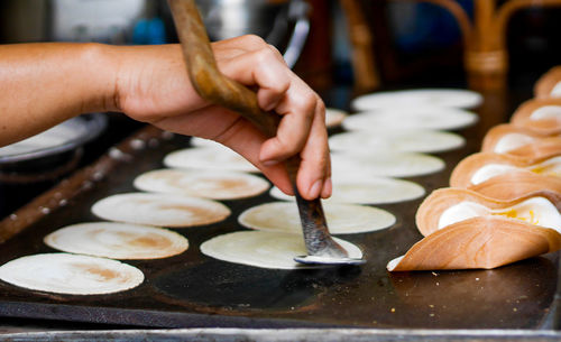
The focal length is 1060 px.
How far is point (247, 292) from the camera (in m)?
0.777
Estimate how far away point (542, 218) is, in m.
0.812
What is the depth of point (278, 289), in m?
0.777
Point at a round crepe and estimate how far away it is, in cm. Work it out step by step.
Position in the image: (265, 249)
Edges: (201, 247), (361, 252)
Apparent size = sqrt((361 - 201)**2 + (252 - 247)**2) = 160 px
Real size ~ 13.0 cm
Distance from the camera = focal length * real size / apparent size = 1060 * 13.0 / 160 = 86.1 cm
